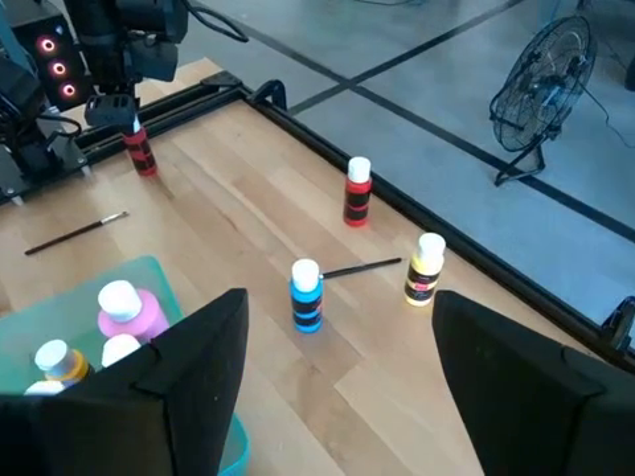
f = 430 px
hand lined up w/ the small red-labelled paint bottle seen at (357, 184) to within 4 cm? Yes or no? no
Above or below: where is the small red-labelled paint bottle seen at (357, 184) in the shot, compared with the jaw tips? In the shot, the small red-labelled paint bottle seen at (357, 184) is above the jaw tips.
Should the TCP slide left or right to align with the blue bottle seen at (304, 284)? Should be left.
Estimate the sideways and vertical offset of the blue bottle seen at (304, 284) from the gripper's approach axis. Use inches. Move the gripper 0.4 in left and 5.5 in down.
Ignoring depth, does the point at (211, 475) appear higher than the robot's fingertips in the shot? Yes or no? No.
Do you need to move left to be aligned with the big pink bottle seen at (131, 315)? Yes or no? yes
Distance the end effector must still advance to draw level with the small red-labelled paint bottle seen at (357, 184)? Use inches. Something like 17.1 in.
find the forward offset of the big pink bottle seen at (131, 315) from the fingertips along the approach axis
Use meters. Still 0.199 m.
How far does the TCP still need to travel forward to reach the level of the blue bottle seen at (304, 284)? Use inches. About 11.2 in.
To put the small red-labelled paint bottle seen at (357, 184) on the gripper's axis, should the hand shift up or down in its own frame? Move down.
